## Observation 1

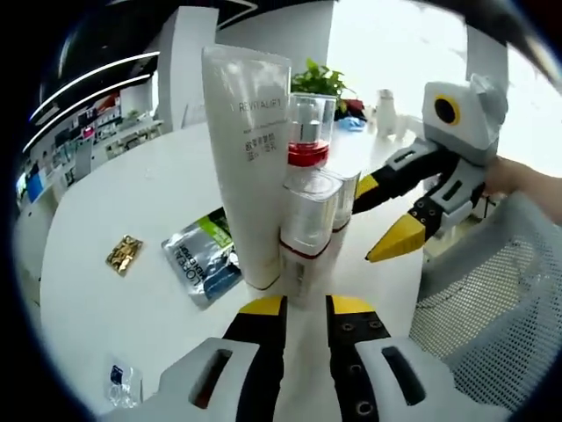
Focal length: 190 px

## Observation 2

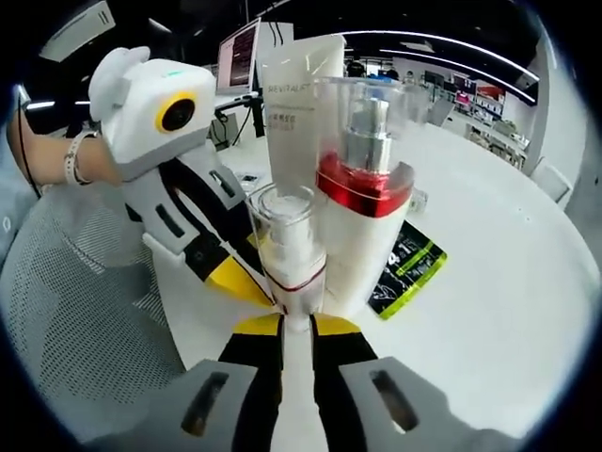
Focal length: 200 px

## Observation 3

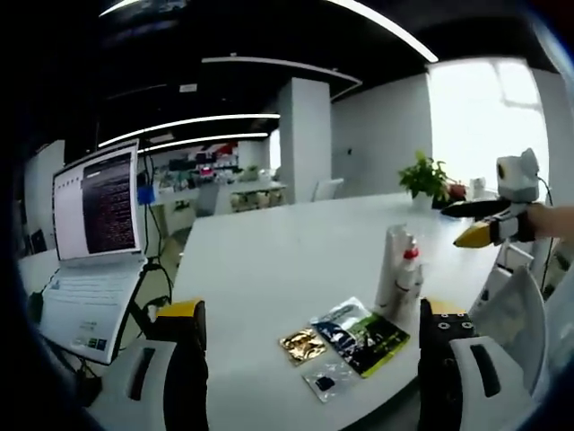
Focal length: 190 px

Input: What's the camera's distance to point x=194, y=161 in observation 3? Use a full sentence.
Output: Relative to the camera, point x=194, y=161 in observation 3 sits at a depth of 419.5 cm.
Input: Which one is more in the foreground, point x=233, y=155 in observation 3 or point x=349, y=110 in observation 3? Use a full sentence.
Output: Measured from the camera, the closer of point x=233, y=155 in observation 3 and point x=349, y=110 in observation 3 is point x=349, y=110 in observation 3.
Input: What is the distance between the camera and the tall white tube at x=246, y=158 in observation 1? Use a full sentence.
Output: The camera's distance to the tall white tube at x=246, y=158 in observation 1 comes out to 7.5 cm.
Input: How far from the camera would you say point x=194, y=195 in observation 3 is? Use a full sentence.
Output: Along the camera's viewing axis, point x=194, y=195 in observation 3 is 222.5 cm out.
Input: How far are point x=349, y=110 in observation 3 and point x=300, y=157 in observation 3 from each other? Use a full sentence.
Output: Going straight from point x=349, y=110 in observation 3 to point x=300, y=157 in observation 3 covers 145.2 cm.
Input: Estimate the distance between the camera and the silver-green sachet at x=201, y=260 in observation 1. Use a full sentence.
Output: The silver-green sachet at x=201, y=260 in observation 1 has a depth from the camera of 18.7 cm.
